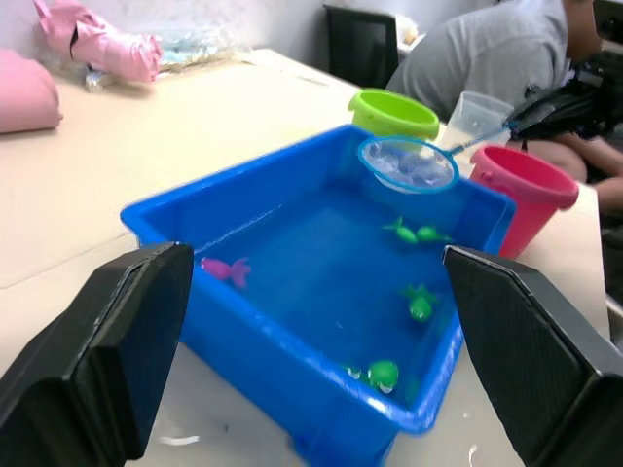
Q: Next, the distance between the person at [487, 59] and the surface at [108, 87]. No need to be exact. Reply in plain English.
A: It comes to 0.82 meters.
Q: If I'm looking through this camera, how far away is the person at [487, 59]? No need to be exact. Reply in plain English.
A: That's 0.89 meters.
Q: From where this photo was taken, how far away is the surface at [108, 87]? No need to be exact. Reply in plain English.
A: Roughly 0.62 meters.
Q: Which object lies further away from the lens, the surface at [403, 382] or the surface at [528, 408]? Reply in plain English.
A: That would be the surface at [403, 382].
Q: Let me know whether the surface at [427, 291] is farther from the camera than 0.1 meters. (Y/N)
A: Y.
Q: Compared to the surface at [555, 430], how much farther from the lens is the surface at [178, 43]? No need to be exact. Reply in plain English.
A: About 0.69 meters.
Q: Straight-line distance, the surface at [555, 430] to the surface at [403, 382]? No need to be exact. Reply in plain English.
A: 0.20 meters or so.
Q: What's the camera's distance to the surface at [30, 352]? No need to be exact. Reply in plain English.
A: The depth is 0.06 meters.
